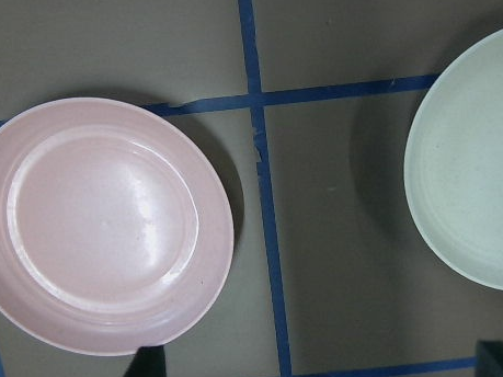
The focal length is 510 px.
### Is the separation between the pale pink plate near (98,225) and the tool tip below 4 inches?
Nope

